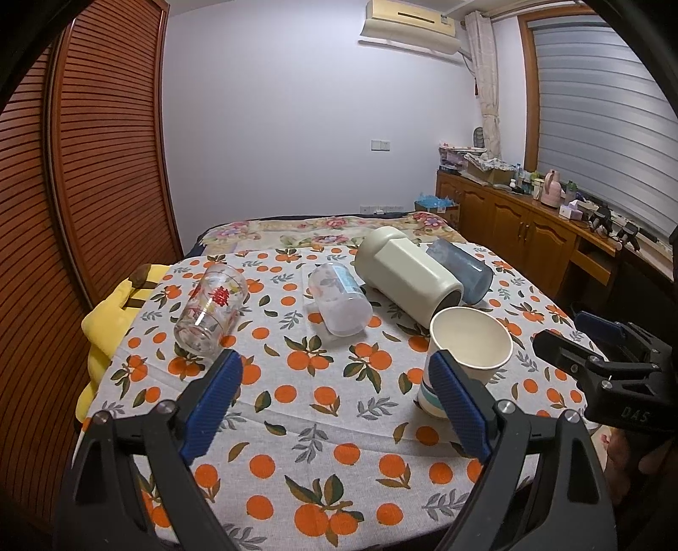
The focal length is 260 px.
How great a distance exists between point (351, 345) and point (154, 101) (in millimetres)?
1320

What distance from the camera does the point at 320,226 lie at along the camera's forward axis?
1381 millimetres

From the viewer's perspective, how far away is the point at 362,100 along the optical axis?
5.780ft

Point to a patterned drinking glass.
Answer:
(212, 310)

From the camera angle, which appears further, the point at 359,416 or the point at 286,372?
the point at 286,372

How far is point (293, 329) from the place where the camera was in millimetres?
302

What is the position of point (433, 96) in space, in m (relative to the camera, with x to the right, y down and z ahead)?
(0.870, -1.675, 1.792)

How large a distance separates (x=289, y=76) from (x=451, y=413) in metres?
2.266

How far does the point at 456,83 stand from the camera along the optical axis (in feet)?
5.649

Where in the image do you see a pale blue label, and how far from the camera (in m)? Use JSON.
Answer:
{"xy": [343, 276], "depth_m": 0.304}

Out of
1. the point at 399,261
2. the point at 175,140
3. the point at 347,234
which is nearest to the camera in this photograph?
the point at 399,261

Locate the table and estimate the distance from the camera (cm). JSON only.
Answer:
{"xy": [321, 427], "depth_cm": 19.3}

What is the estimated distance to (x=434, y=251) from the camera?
37.0cm

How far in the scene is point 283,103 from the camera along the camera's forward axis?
1677 mm

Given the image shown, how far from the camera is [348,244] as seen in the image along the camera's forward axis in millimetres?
1182

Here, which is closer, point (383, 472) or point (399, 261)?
point (383, 472)

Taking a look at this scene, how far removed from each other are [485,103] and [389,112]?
0.885m

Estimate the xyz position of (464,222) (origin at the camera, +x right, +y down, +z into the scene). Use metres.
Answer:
(1.028, -0.479, 1.883)

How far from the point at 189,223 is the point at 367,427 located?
92.91 inches

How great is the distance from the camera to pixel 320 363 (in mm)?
258
